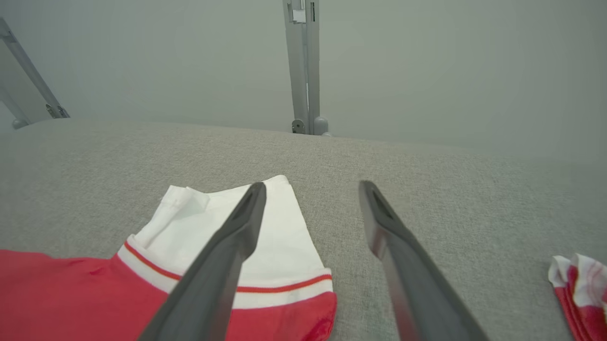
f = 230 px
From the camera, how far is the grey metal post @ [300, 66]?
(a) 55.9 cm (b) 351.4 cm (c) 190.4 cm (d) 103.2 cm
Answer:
(a)
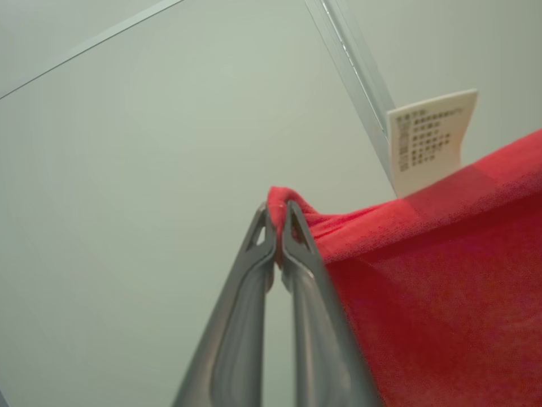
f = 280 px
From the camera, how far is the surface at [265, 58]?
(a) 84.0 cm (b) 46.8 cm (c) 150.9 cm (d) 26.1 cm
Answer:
(b)
